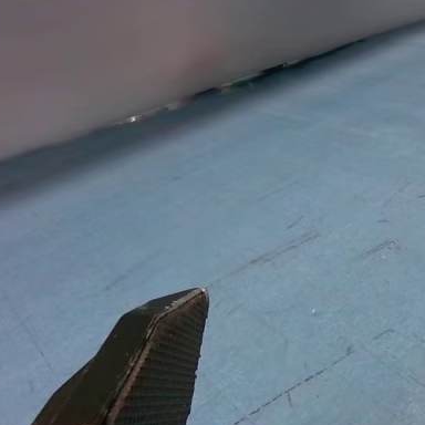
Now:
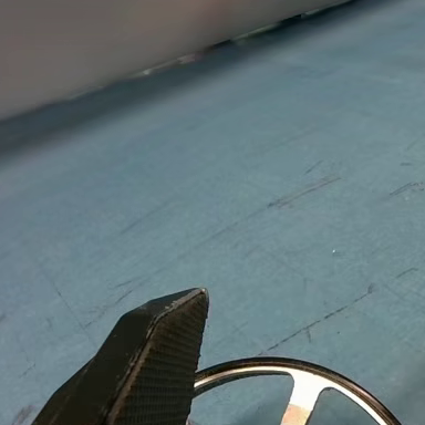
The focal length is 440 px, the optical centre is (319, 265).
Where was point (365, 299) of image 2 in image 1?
[344, 361]
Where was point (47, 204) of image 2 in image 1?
[31, 257]
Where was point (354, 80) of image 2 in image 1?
[334, 132]
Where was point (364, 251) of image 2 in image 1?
[343, 311]
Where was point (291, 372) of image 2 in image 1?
out of view
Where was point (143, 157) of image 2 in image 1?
[128, 209]
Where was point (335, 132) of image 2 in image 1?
[316, 186]
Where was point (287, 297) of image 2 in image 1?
[268, 358]
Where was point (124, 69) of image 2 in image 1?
[110, 116]
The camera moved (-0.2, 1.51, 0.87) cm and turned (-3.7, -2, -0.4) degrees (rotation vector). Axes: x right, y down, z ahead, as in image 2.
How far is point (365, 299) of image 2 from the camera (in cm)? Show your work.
In image 1: (344, 361)
Lens distortion: small
Without the rotation = (344, 361) rotated by (3.7, 2, 0.4) degrees = (358, 332)
Disparity in y = 332 - 299 = 33 px
Pixels from centre = 332 - 265 = 67 px
Depth = (focal length * move down - pixels from centre * move ahead) / disparity = (440 * 1.51 - 67 * 0.87) / 33 = (664.4 - 58.29) / 33 = 606.11 / 33 = 18.4 cm
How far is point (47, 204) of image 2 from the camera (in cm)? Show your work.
In image 1: (31, 257)
Lens distortion: small
Without the rotation = (31, 257) rotated by (3.7, 2, 0.4) degrees = (52, 227)
Disparity in y = 227 - 204 = 23 px
Pixels from centre = 227 - 265 = -38 px
Depth = (focal length * move down - pixels from centre * move ahead) / disparity = (440 * 1.51 - (-38) * 0.87) / 23 = (664.4 - (-33.06)) / 23 = 697.46 / 23 = 30.3 cm
